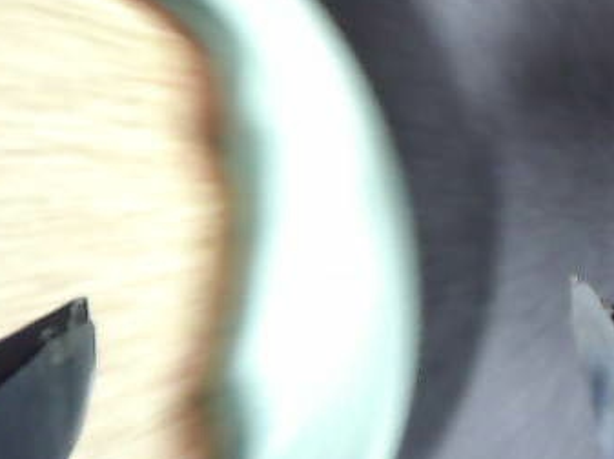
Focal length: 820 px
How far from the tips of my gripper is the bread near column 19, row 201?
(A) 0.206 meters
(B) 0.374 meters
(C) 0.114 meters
(C) 0.114 meters
